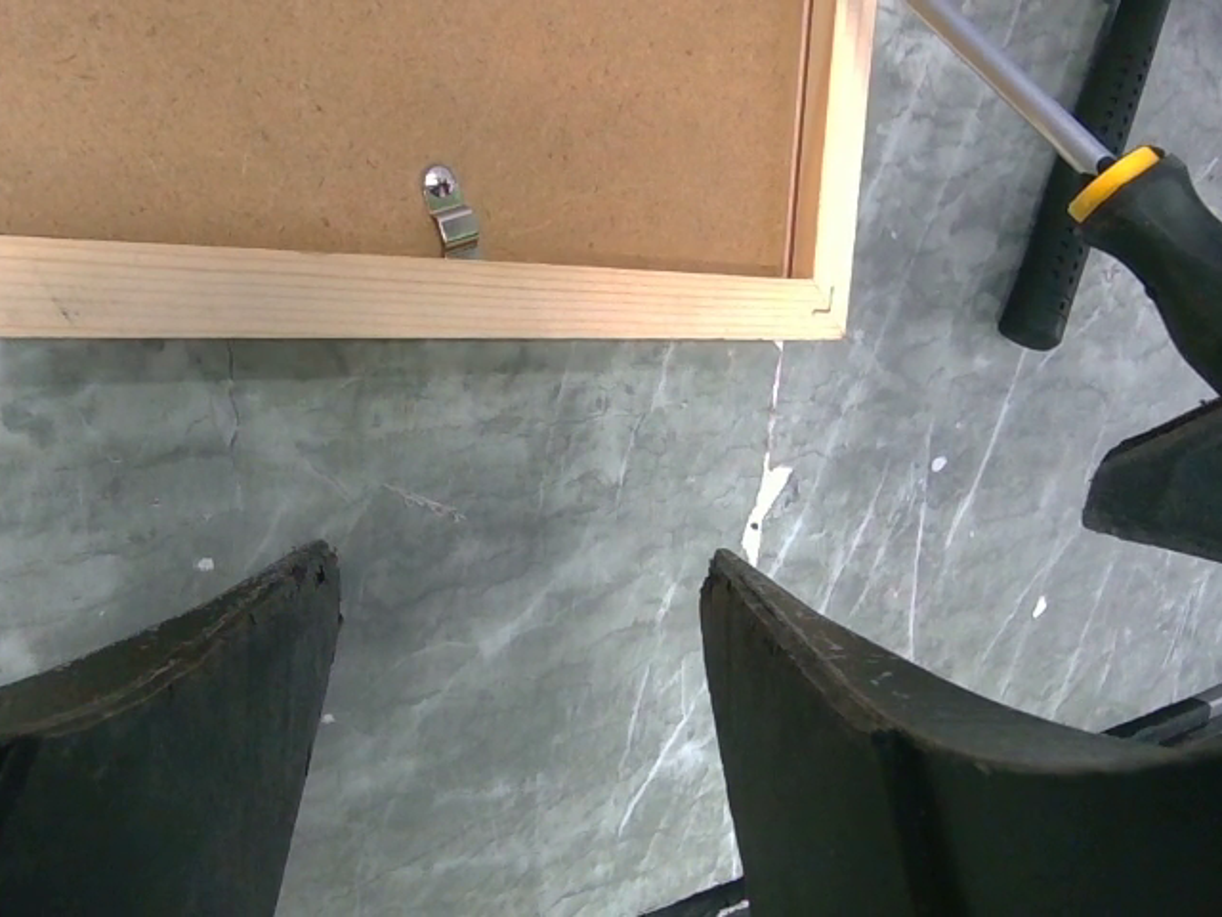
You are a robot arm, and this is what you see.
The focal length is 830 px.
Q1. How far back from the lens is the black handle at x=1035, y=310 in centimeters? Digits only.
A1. 27.6

